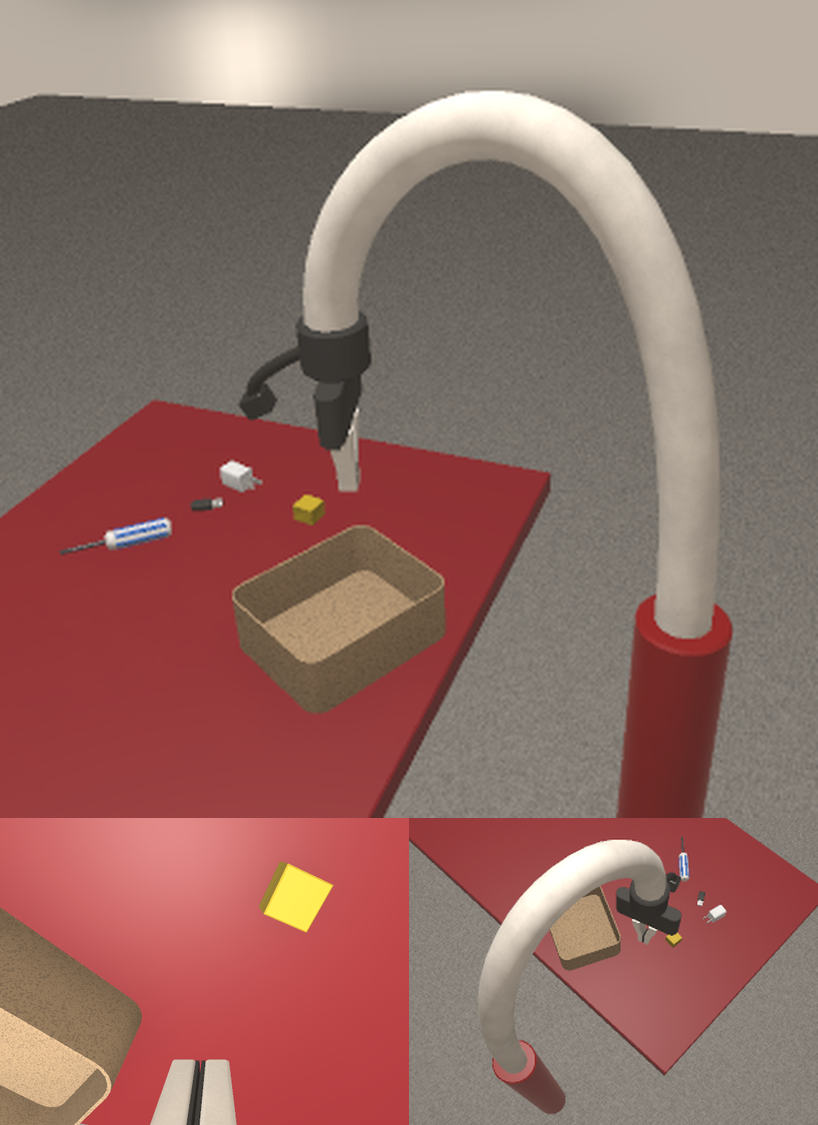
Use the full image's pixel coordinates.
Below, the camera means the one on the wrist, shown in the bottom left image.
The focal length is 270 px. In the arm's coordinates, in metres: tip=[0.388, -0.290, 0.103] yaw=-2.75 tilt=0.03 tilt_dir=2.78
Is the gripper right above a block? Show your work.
Block: pixel (294, 896)
Going straight down, the gripper lands at: (208, 988)
Error right in the picture ≈ 0.045 m
Error up in the picture ≈ 0.062 m
Picture right, in the arm's axes = (cos(yaw), sin(yaw)) = (cos(-2.75), sin(-2.75)) = (-0.924, -0.382)
Picture up, in the arm's axes = (-sin(yaw), cos(yaw)) = (0.382, -0.924)
Move = error right * picture right + error up * picture up = 0.045 * (-0.924, -0.382) + 0.062 * (0.382, -0.924) = (-0.018, -0.074) m
New position = tip + move = (0.388, -0.290) + (-0.018, -0.074) = (0.370, -0.364) m
Length of the move = sqrt((-0.018)^2 + (-0.074)^2) = 0.076 m
Lined up (within 0.02 m)? 0.076 >= 0.02, so no
